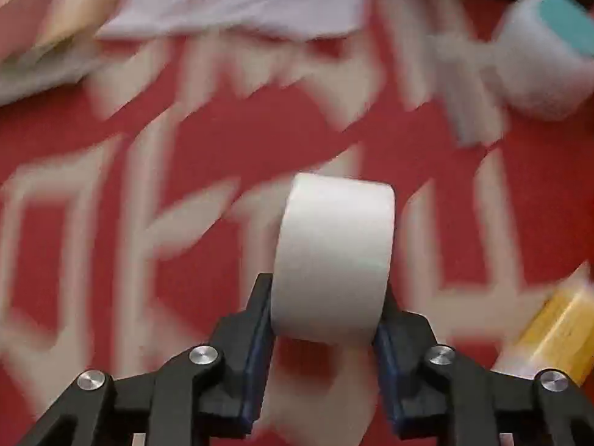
Toward the teal lid: must the white roll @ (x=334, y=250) shift left or right in the frame?
Right
If the robot picked up the teal lid, which way would it have to carry it in the image to reach the white roll, down or up?
Down
Is the teal lid farther from the camera than the white roll? Answer farther if so, closer if not.
Farther
